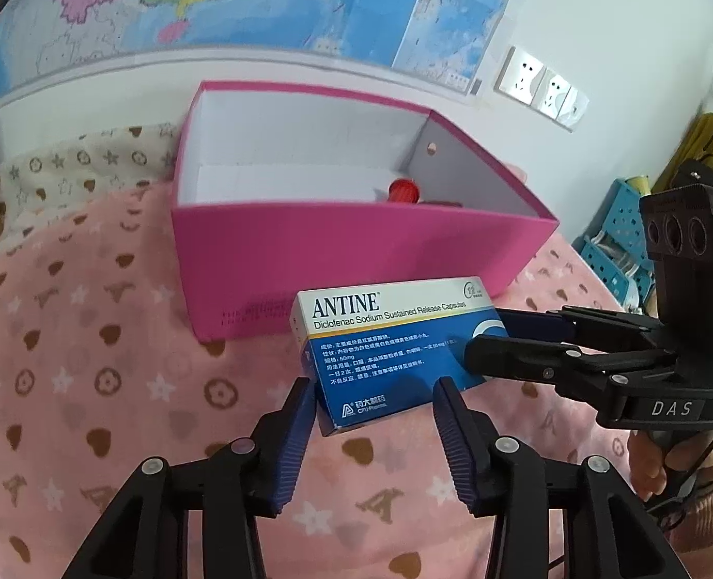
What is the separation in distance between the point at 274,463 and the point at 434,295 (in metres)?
0.107

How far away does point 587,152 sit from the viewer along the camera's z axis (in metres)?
0.514

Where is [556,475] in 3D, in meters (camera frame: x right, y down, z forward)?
(0.052, 0.049, 0.061)

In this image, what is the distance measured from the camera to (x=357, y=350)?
0.405 ft

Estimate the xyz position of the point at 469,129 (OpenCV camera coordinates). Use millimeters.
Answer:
(169, -247, 423)

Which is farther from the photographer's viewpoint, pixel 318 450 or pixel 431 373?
pixel 318 450

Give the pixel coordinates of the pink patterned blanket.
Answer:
(91, 354)

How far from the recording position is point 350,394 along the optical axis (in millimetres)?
114

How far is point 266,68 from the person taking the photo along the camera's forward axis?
283mm

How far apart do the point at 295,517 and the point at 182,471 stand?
3.51 inches

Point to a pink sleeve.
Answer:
(706, 498)

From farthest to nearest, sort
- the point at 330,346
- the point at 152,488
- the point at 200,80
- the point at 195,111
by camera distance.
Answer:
1. the point at 200,80
2. the point at 195,111
3. the point at 330,346
4. the point at 152,488

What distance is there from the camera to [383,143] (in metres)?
0.372

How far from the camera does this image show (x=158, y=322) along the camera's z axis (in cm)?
18.4

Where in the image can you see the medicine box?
(390, 348)

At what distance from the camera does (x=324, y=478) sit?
14.7 centimetres

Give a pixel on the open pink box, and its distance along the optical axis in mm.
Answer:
(323, 261), 168 mm

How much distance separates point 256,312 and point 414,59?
0.357m

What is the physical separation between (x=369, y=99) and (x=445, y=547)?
16.03 inches

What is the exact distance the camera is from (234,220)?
12.8 cm

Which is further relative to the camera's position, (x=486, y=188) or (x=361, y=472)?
(x=486, y=188)
